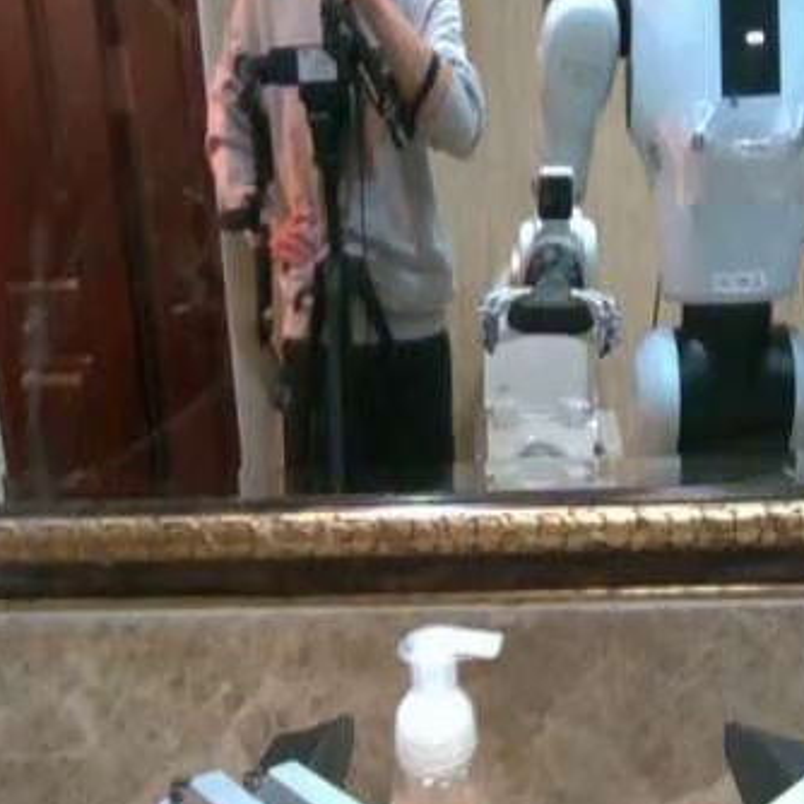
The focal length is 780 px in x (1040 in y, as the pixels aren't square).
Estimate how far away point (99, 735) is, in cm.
43.6
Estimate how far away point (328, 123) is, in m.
1.198
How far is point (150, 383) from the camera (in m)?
1.538
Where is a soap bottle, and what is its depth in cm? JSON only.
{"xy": [439, 793], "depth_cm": 32.9}
